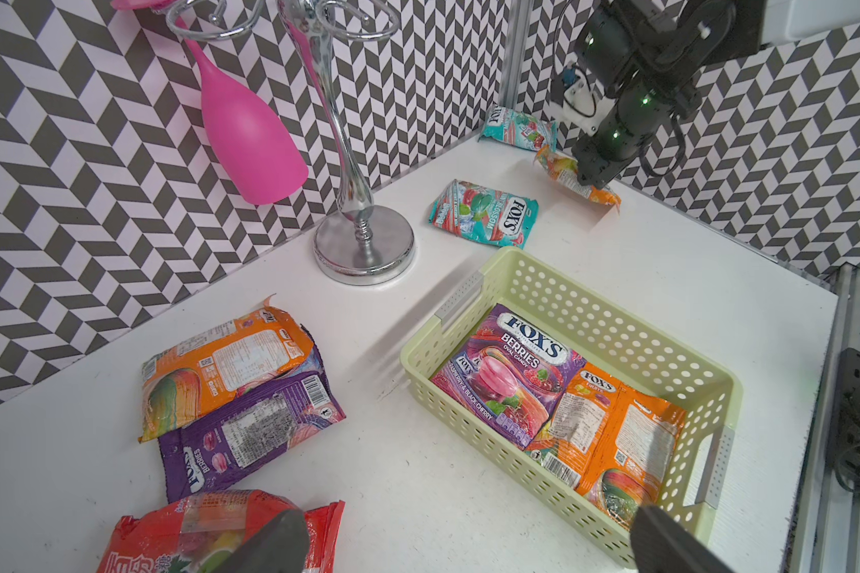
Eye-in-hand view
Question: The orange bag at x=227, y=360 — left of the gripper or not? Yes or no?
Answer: yes

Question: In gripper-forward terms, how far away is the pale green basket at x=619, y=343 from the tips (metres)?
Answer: 0.287 m

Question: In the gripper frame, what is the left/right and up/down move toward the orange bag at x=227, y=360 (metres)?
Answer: left 0.235 m, down 0.111 m

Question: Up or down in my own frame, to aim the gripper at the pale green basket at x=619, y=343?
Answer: down

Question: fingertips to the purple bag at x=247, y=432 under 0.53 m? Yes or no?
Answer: yes

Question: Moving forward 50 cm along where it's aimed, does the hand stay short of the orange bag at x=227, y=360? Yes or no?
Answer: no

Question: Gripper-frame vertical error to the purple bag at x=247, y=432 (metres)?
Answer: down 0.163 m

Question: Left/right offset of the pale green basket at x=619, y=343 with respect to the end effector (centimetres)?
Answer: right 19.8 cm

